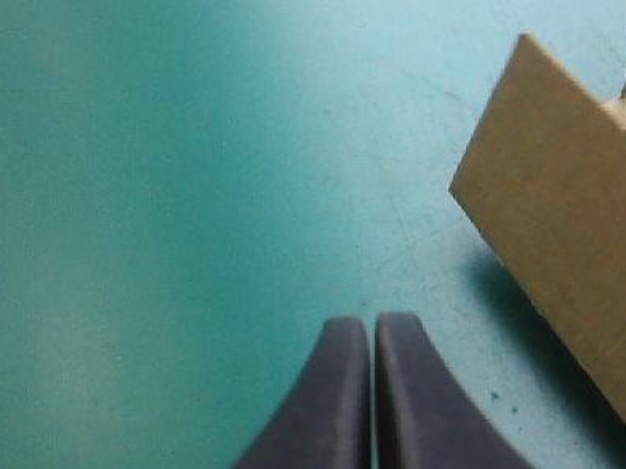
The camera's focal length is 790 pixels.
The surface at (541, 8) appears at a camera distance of 48.6 centimeters.
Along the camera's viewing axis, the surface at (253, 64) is 51.0 centimeters out.
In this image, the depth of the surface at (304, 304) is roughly 41.5 centimeters.
